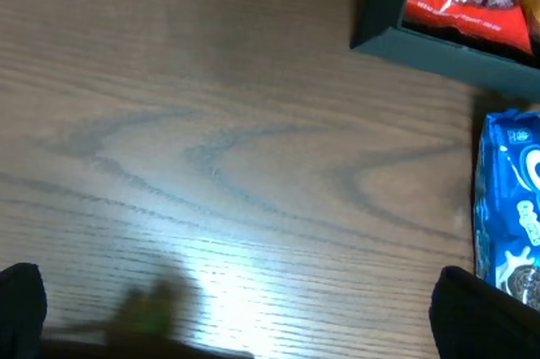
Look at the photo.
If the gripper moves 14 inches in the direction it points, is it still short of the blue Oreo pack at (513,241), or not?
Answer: no
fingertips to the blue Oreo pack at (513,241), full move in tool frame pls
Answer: Using the gripper's own axes, the move from the fingertips to the blue Oreo pack at (513,241) is 7.8 inches to the right, 4.9 inches down and 6.5 inches forward.
